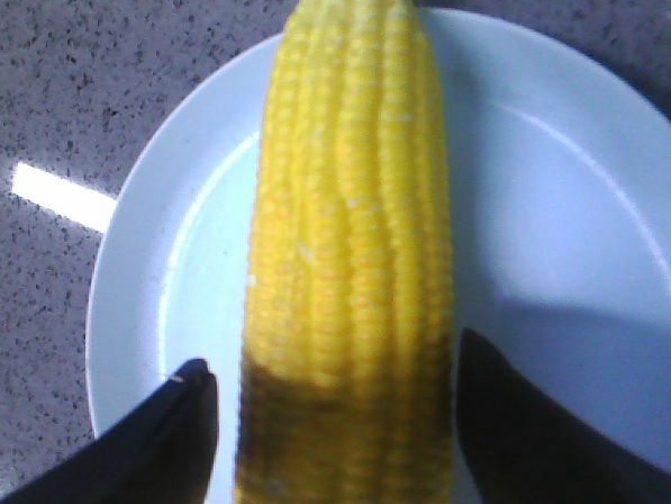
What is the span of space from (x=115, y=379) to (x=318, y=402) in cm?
10.4

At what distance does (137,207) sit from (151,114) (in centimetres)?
4.2

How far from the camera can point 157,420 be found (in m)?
0.087

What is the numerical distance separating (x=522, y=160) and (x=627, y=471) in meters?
0.083

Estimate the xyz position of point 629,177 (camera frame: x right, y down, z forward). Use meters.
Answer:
(0.063, -0.016, 0.120)

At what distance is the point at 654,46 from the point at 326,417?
0.379 ft

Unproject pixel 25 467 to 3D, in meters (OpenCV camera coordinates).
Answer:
(-0.125, 0.087, 0.225)

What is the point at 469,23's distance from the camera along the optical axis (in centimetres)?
13.1

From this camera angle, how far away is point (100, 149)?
8.40 inches

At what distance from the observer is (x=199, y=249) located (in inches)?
7.29

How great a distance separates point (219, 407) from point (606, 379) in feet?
0.369

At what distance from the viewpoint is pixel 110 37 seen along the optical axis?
21.3 cm

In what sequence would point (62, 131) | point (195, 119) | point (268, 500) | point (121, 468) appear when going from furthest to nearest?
point (62, 131) > point (195, 119) > point (268, 500) > point (121, 468)

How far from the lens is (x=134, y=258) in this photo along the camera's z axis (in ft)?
0.602

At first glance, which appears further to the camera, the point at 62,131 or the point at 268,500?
the point at 62,131

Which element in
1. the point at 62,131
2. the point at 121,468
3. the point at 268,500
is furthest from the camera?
the point at 62,131

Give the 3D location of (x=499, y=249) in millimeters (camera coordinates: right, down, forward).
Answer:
(42, -1, 141)

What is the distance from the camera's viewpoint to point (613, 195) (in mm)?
124

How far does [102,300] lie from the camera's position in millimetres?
182

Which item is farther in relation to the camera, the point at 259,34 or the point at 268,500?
the point at 259,34

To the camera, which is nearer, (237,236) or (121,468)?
(121,468)

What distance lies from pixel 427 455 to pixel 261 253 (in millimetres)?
52

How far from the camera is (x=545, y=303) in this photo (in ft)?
0.447
